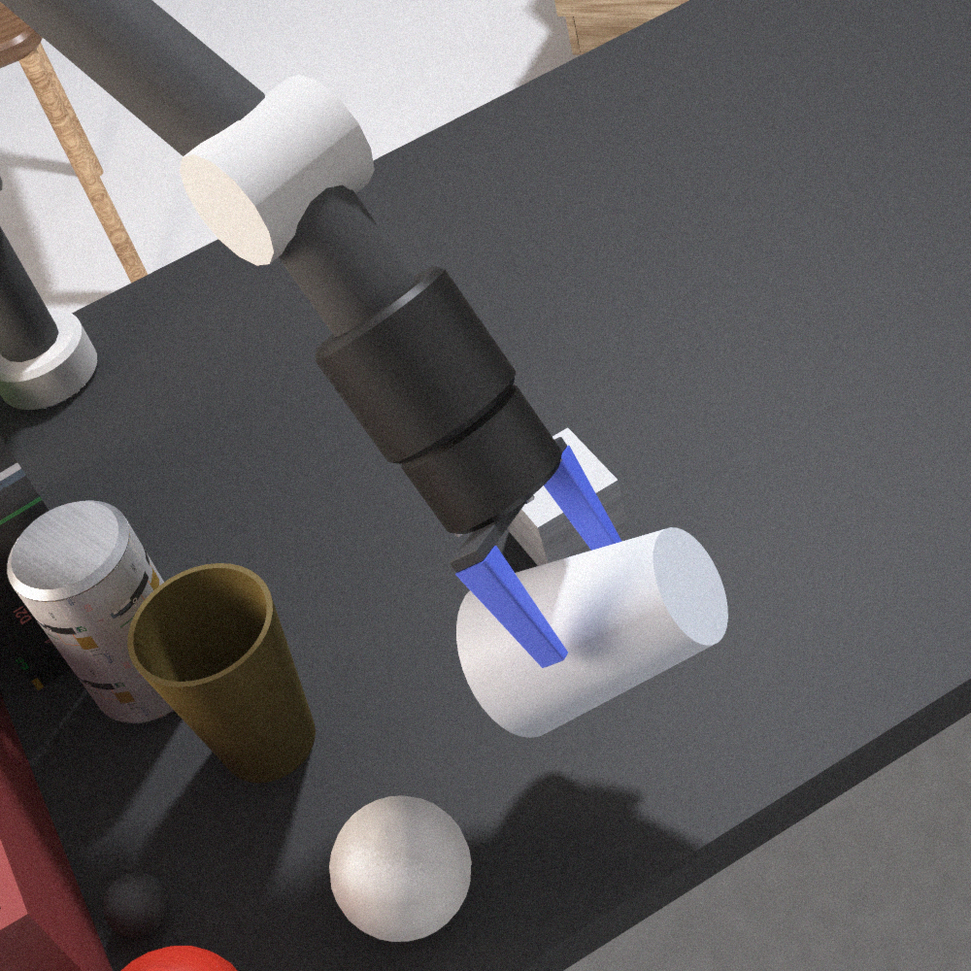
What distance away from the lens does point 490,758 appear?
0.789 meters

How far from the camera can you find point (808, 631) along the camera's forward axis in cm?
79.9

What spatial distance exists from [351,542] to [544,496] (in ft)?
0.458

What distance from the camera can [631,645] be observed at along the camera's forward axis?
65.1 cm

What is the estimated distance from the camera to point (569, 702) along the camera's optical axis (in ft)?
2.229

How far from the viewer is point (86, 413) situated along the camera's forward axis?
1039 mm

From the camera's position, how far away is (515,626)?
0.646 m

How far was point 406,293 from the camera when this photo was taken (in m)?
0.626

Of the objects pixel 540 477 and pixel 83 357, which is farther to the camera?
pixel 83 357

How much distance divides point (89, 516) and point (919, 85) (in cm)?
65.8

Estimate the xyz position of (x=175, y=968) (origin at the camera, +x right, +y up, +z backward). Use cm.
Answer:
(-13.7, -21.3, -67.6)

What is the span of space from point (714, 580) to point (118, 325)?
57.7cm

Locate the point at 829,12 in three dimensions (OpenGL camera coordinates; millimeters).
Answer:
(262, 360, -1164)

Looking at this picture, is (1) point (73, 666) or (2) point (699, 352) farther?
(2) point (699, 352)

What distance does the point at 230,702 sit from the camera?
74.1 centimetres

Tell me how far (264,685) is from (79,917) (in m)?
0.145

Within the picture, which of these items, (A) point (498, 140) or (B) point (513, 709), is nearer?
(B) point (513, 709)
